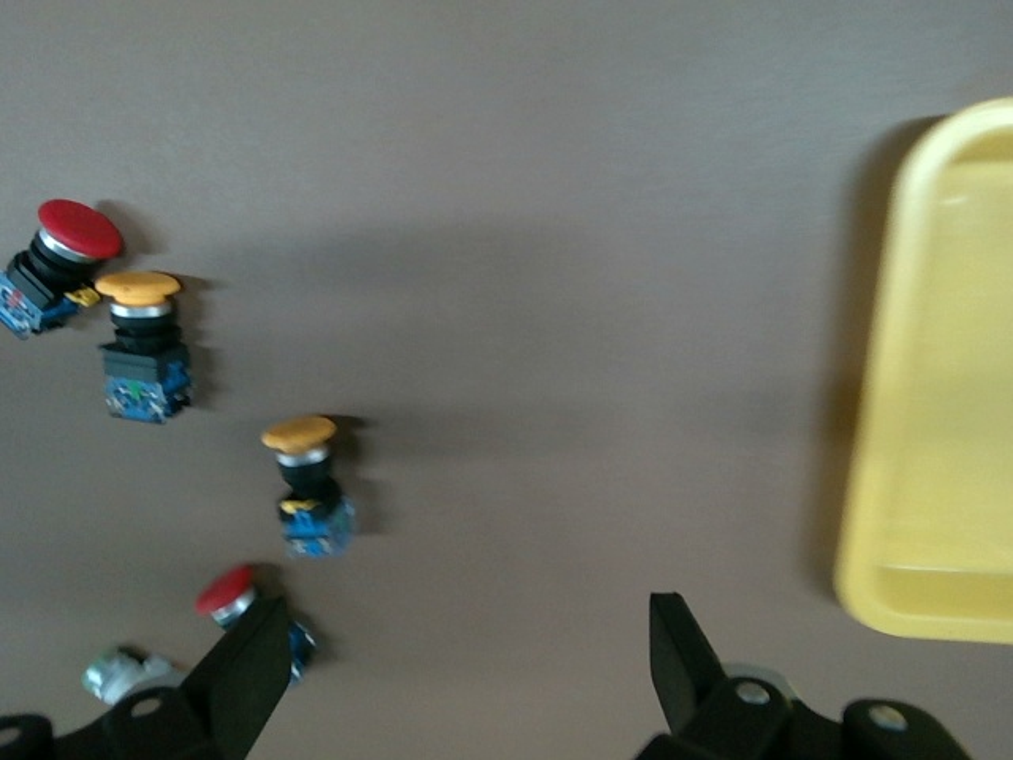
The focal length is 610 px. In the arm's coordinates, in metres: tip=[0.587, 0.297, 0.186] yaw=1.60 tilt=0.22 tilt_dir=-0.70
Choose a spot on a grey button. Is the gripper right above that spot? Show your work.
Grey button: pixel (122, 673)
Spot straight below the gripper: (536, 398)
Offset right in the image ≈ -0.291 m
Offset up in the image ≈ -0.210 m
Image right, in the arm's axes = (cos(yaw), sin(yaw)) = (cos(1.60), sin(1.60)) = (-0.029, 1.000)
Image up, in the arm's axes = (-sin(yaw), cos(yaw)) = (-1.000, -0.029)
Move = offset right × image right + offset up × image up = -0.291 × (-0.029, 1.000) + (-0.210) × (-1.000, -0.029) = (0.218, -0.285) m
Target = tip + move = (0.587, 0.297) + (0.218, -0.285) = (0.805, 0.012) m
Distance to move = √(0.218² + (-0.285)²) = 0.359 m
Lined up (within 0.02 m)? 0.359 ≥ 0.02, so no
